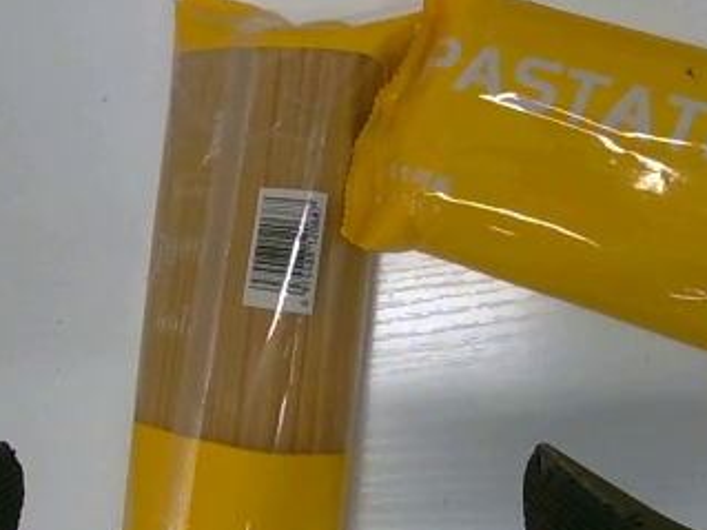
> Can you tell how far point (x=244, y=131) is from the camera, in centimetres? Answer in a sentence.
In this image, the depth of point (x=244, y=131) is roughly 28.7 cm.
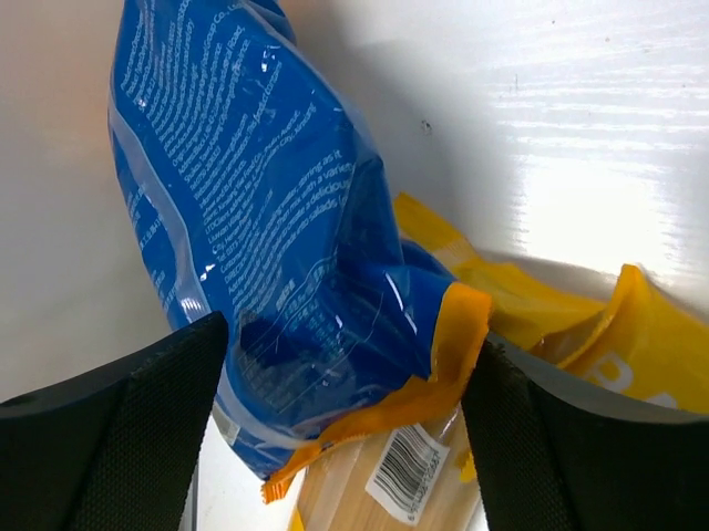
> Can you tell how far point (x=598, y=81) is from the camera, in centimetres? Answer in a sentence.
In this image, the depth of point (x=598, y=81) is roughly 14.5 cm.
